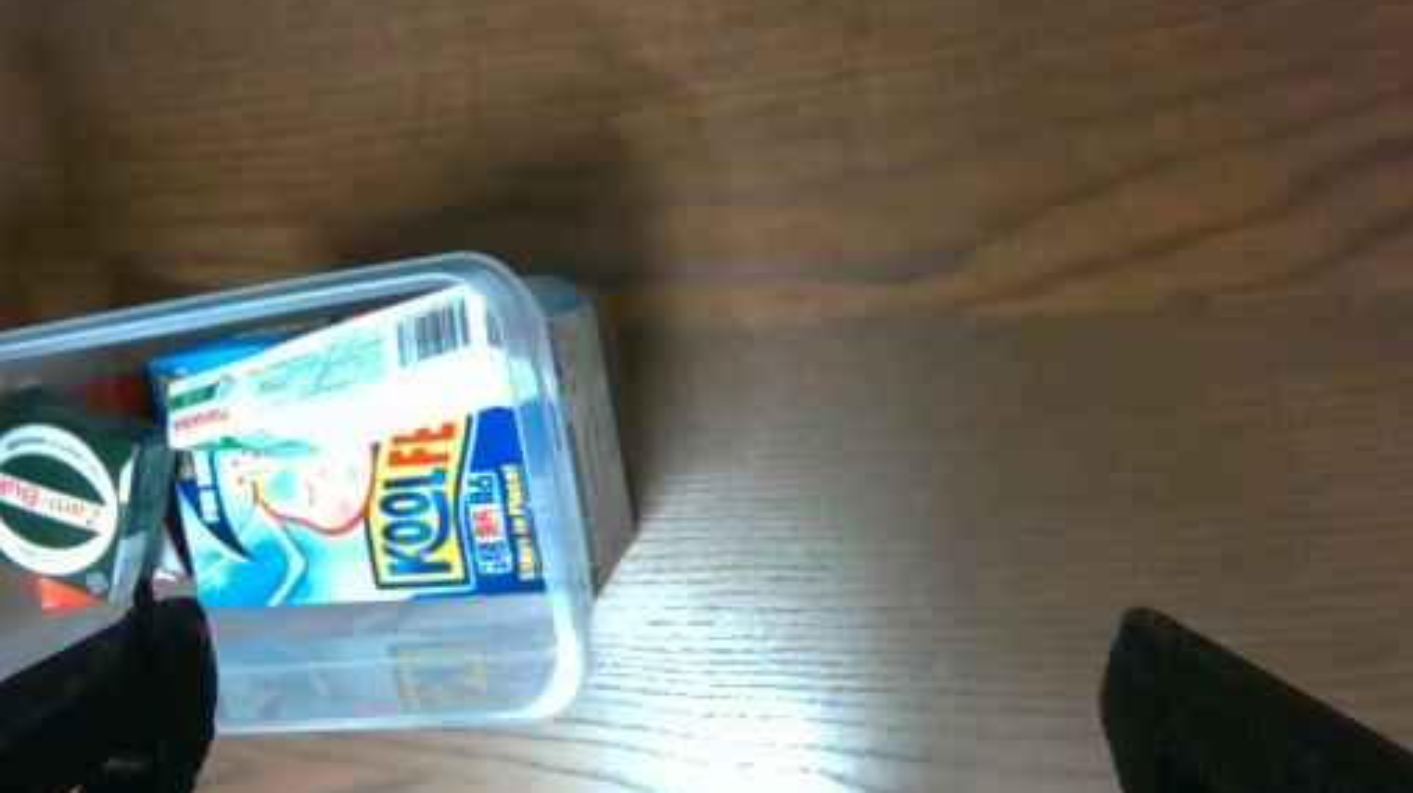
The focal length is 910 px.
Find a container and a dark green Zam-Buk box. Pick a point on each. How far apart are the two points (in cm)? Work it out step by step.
Container: pixel (438, 660), depth ≈ 31.6 cm
Dark green Zam-Buk box: pixel (73, 463), depth ≈ 32.0 cm
Gap in the image plane ≈ 14.8 cm
Depth gap = 32.0 - 31.6 = 0.4 cm
Distance = sqrt(gap in the image plane^2 + depth gap^2) = sqrt(14.8^2 + 0.4^2) = 14.8 cm
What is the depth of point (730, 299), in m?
0.32
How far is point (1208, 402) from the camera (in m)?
0.29
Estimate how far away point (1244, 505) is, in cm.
29.2
